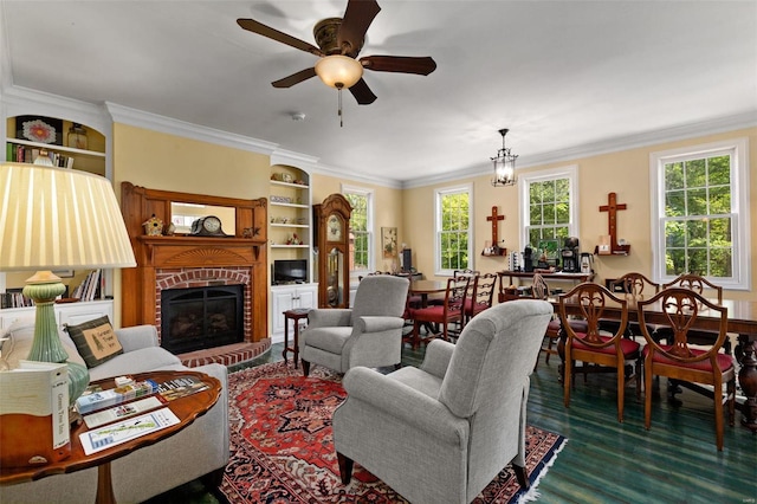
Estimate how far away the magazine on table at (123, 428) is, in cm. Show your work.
Endpoints: (82, 445), (175, 414)
Real span ≈ 30.7 cm
Span in the image = √((175 - 82)² + (445 - 414)²) = 98 px
Focal length ≈ 360 px
Distance = focal length × real span / span in the image = 360 × 30.7 / 98 = 112.8 cm
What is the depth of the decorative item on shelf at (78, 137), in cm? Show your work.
Endpoints: (77, 123), (77, 148)
Real span ≈ 26.5 cm
Span in the image = 148 - 123 = 25 px
Distance = focal length × real span / span in the image = 360 × 26.5 / 25 = 381.6 cm
